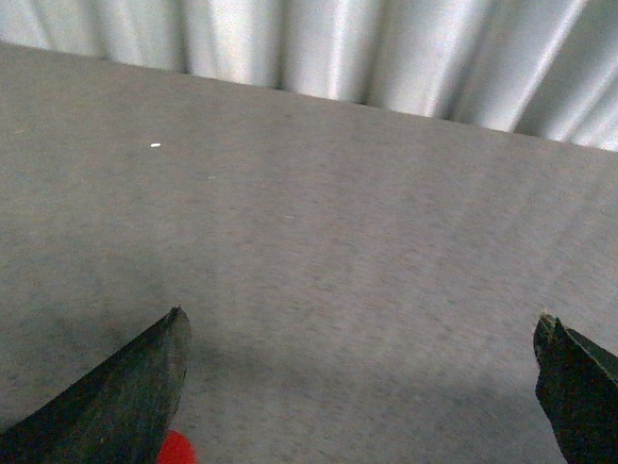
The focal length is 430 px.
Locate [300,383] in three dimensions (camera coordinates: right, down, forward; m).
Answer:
(-0.006, 0.113, 0.314)

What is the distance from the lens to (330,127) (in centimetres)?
55.8

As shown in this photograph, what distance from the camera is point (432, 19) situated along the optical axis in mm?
504

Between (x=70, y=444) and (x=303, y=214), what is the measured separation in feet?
1.25

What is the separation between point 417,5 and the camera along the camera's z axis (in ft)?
1.64

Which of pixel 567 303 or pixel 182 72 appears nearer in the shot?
pixel 567 303

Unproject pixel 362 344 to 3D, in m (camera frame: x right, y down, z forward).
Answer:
(0.043, 0.091, 0.343)

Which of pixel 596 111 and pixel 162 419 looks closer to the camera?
pixel 162 419

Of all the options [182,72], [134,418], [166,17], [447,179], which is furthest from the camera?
[182,72]

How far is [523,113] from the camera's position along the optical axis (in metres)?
0.61

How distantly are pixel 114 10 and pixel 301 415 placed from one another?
1.778 ft

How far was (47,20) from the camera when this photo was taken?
58.4 cm

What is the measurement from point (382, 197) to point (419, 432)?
25.1 centimetres

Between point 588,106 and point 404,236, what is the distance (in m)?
0.36

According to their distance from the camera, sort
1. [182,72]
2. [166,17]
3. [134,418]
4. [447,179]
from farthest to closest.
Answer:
[182,72], [166,17], [447,179], [134,418]

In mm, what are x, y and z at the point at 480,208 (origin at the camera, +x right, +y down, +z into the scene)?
(196, -27, 481)

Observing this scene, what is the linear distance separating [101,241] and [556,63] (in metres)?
0.58

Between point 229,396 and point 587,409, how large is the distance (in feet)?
0.86

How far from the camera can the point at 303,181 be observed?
475 mm

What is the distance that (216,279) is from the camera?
0.37 metres

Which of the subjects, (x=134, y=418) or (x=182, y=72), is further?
(x=182, y=72)

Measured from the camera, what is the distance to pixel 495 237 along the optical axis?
45.0 centimetres

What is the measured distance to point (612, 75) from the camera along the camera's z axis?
20.62 inches
